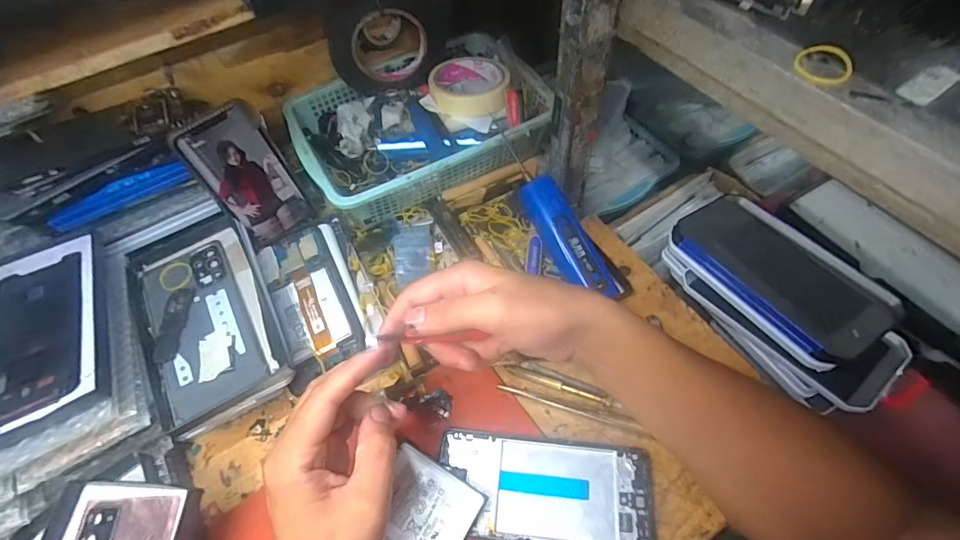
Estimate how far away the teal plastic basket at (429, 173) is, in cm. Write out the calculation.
Edges: (307, 174), (539, 76)
True size parallel to the image plane ≈ 29.3 cm
Apparent size = sqrt((539 - 307)^2 + (174 - 76)^2) = 252 px
Focal length ≈ 460 px
Depth = focal length * true size / apparent size = 460 * 29.3 / 252 = 53.5 cm
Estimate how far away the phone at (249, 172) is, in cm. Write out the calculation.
Edges: (206, 113), (275, 241)
True size parallel to the image plane ≈ 14.5 cm
Apparent size = sqrt((275 - 206)^2 + (241 - 113)^2) = 145 px
Depth = focal length * true size / apparent size = 460 * 14.5 / 145 = 46.0 cm
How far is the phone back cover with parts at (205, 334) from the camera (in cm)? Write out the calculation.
Edges: (174, 258), (227, 407)
True size parallel to the image plane ≈ 13.5 cm
Apparent size = sqrt((227 - 174)^2 + (407 - 258)^2) = 158 px
Depth = focal length * true size / apparent size = 460 * 13.5 / 158 = 39.3 cm
